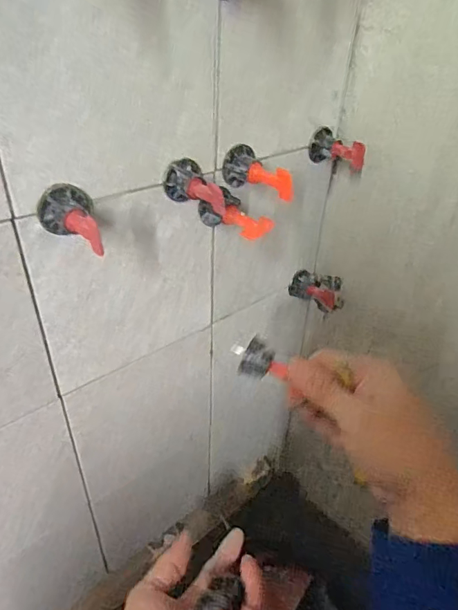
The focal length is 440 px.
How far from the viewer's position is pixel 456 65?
1.087 ft

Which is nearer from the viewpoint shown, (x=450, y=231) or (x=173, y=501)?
(x=450, y=231)

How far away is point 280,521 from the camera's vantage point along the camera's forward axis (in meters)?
0.783

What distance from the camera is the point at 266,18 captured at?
0.307 metres

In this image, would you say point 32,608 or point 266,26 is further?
point 32,608

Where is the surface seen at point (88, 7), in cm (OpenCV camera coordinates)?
(-7.4, -15.6, 23.2)

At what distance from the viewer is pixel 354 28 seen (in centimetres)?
37.1

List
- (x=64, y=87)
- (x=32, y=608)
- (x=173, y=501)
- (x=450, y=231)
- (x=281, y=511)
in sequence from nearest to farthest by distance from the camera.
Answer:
(x=64, y=87), (x=450, y=231), (x=32, y=608), (x=173, y=501), (x=281, y=511)

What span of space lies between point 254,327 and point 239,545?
8.21 inches

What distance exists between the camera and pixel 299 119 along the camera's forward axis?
38.0cm

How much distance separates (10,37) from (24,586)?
1.513 ft

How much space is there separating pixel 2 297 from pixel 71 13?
16.5cm

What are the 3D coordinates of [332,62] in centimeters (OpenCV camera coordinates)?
(8.8, -20.7, 37.7)

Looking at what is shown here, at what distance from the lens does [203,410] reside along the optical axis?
489mm

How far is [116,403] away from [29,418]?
0.251ft

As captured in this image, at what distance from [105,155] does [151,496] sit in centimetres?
38.4

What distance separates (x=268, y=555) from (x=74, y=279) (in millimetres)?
673

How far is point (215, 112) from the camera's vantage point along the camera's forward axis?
0.317m

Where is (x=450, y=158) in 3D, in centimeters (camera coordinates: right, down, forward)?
(18.0, -11.9, 35.9)

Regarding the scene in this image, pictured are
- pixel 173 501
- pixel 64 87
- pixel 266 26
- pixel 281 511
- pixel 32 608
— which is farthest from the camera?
pixel 281 511

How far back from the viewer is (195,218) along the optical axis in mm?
350

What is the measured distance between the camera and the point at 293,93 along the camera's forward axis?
1.182 feet

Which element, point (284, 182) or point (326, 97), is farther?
point (326, 97)
